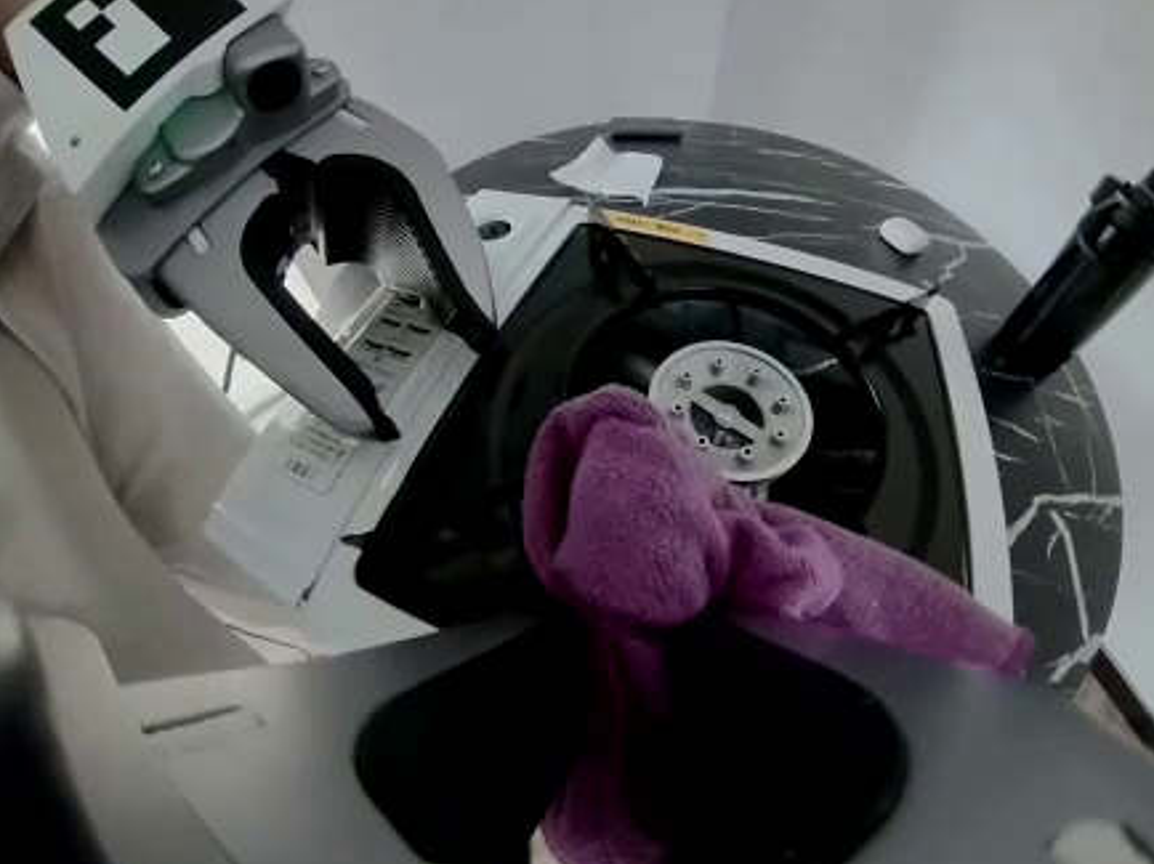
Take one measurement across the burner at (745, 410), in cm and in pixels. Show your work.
Physical size ~ 6.8 cm
Endpoints: (684, 349), (797, 462)
Apparent size = sqrt((797 - 684)**2 + (462 - 349)**2) = 160 px
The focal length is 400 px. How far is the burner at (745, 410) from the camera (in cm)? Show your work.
Distance from the camera = focal length * physical size / apparent size = 400 * 6.8 / 160 = 17.0 cm
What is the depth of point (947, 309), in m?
0.205
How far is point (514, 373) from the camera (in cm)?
16.4
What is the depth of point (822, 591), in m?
0.094
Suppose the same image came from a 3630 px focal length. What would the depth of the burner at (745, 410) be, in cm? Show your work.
Distance from the camera = focal length * physical size / apparent size = 3630 * 6.8 / 160 = 154.3 cm
